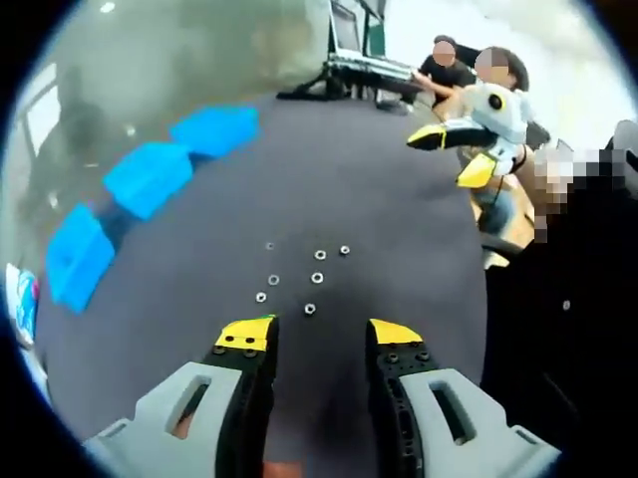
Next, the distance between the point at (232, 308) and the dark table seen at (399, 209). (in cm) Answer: Around 20.5 cm.
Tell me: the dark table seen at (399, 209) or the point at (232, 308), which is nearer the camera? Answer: The point at (232, 308).
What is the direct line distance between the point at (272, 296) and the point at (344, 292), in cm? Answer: Around 5.9 cm.
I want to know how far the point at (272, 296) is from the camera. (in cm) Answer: Around 16.4 cm.
